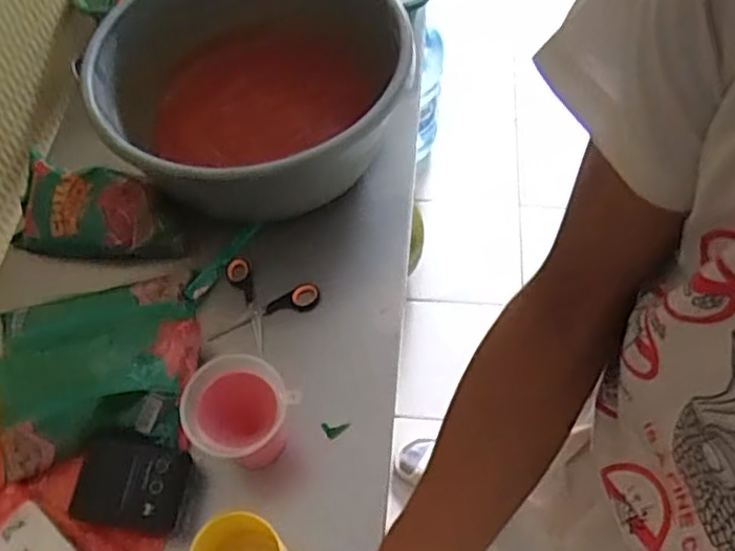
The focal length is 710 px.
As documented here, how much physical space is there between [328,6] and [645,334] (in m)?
0.839

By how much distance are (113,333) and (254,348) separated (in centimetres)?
15.4

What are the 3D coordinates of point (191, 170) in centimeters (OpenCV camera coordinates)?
(-18.4, -11.0, 73.4)

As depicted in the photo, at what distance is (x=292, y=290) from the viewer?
0.839 metres

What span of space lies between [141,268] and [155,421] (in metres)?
0.235

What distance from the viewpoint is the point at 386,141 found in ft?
2.870

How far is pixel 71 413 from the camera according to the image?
2.290ft

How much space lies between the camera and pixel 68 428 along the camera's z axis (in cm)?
70.5

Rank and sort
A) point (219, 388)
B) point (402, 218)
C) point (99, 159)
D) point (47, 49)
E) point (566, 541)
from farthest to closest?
1. point (99, 159)
2. point (47, 49)
3. point (402, 218)
4. point (219, 388)
5. point (566, 541)

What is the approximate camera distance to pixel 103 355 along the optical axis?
73.1 centimetres

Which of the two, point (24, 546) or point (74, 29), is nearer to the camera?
point (24, 546)

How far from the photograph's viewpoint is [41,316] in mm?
812

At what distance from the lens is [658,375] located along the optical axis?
39.6cm

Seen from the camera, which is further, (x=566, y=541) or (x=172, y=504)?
(x=172, y=504)

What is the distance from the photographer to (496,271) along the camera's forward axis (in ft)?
6.450

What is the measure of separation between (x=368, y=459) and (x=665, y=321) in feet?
1.403

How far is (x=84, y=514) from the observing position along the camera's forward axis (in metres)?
0.686

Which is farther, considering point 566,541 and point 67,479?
point 67,479

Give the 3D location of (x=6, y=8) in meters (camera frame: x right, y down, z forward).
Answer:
(-0.493, -0.365, 0.953)

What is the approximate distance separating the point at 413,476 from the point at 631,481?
1.100 m

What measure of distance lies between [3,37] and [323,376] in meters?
0.640

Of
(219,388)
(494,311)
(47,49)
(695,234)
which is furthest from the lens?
(494,311)

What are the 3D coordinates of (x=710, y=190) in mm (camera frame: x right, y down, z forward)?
(150, -37, 317)
